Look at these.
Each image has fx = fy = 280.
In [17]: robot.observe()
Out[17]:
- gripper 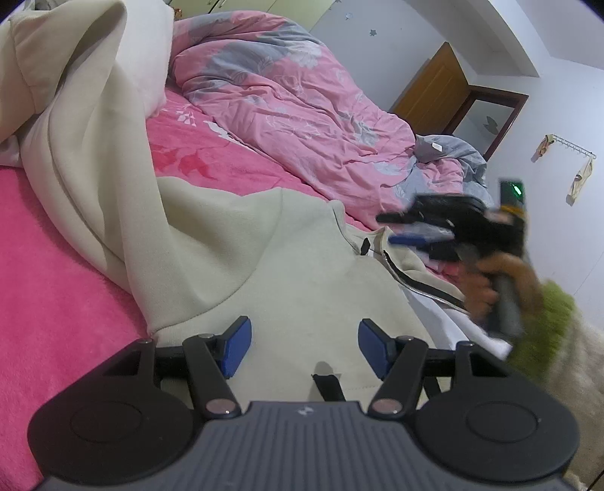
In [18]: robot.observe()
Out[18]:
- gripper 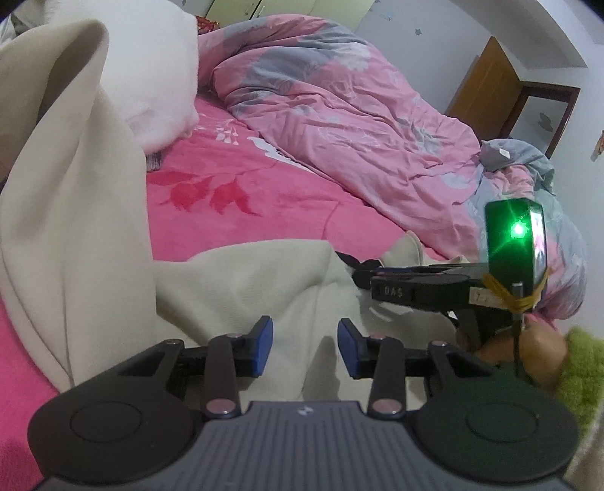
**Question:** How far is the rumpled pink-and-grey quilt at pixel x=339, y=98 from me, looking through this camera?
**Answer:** 0.613 metres

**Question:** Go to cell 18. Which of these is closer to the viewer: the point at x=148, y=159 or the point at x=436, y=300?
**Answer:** The point at x=436, y=300

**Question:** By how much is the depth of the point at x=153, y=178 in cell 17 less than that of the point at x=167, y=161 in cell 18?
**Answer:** 0.154 metres

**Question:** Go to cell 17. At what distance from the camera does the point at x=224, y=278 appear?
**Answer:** 0.164 metres

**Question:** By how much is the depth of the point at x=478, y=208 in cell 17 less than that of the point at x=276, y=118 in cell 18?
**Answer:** 0.308 metres

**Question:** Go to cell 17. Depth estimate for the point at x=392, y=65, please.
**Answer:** 2.022 metres

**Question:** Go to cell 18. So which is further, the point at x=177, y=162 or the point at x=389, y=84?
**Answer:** The point at x=389, y=84

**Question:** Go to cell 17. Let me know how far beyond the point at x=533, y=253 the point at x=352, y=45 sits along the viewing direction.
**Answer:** 0.636 metres

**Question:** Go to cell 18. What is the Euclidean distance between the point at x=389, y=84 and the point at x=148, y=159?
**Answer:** 0.661 metres

